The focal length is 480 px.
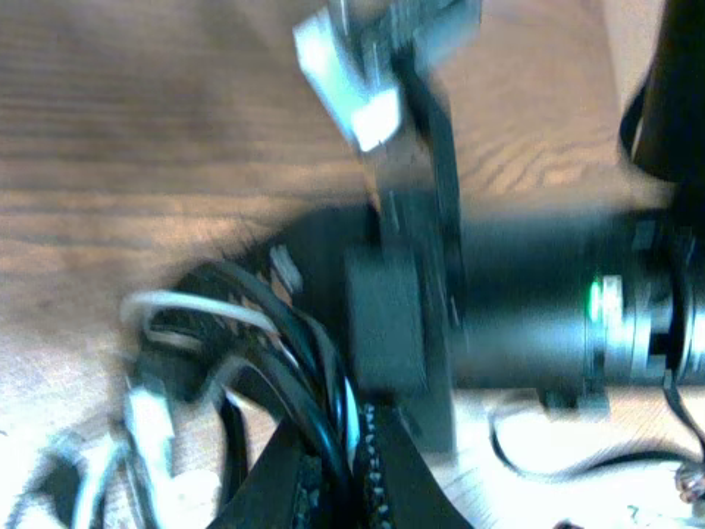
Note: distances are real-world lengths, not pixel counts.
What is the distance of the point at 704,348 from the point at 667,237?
29 millimetres

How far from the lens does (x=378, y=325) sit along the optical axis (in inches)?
4.62

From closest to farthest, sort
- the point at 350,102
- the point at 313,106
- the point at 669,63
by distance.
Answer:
the point at 669,63, the point at 350,102, the point at 313,106

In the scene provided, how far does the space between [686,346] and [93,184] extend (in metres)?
0.28

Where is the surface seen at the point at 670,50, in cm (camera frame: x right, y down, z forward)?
(6.5, -4.4, 9.8)

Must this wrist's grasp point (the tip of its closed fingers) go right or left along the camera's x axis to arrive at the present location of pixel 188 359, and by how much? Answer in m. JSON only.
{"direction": "left", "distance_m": 0.051}

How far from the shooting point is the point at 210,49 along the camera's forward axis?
0.32 metres

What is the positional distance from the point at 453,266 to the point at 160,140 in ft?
0.77

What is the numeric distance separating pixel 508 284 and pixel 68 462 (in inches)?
9.80

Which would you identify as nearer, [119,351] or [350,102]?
[350,102]

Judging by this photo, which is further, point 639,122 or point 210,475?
point 210,475

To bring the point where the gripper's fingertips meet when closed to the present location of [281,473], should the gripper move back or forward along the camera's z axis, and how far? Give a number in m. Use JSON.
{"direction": "back", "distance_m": 0.028}

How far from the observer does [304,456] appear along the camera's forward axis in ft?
0.25

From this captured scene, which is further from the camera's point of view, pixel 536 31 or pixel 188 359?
pixel 536 31

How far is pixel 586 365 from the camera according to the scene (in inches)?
5.02

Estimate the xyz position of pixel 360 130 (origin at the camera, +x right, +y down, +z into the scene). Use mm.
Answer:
(2, -42, 150)

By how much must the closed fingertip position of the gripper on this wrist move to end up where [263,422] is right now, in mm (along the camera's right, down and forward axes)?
(-58, 73, 227)

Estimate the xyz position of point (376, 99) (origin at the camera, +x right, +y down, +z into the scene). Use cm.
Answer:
(0.7, -5.0, 14.5)

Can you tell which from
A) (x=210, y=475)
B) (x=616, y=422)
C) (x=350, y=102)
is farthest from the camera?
(x=616, y=422)

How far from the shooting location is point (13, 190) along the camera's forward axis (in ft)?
0.80

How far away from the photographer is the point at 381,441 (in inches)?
3.03

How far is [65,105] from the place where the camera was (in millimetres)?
262

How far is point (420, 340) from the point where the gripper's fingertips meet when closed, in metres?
0.04

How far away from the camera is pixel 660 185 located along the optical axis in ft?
0.38

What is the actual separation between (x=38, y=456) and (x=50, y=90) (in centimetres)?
19.6

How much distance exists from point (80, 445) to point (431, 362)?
22.5 centimetres

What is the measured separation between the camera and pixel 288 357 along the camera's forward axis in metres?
0.09
